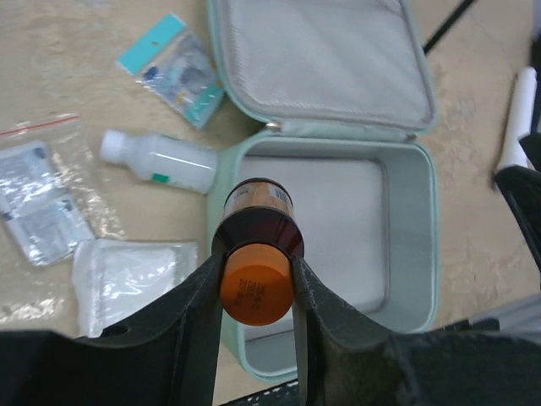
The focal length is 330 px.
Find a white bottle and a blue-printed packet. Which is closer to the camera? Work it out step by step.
White bottle: pixel (161, 158), depth ≈ 28.7 cm
Blue-printed packet: pixel (167, 59), depth ≈ 32.4 cm
Depths: 28.7 < 32.4
Closer: white bottle
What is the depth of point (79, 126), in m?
0.296
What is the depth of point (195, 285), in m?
0.102
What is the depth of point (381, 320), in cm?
42.3
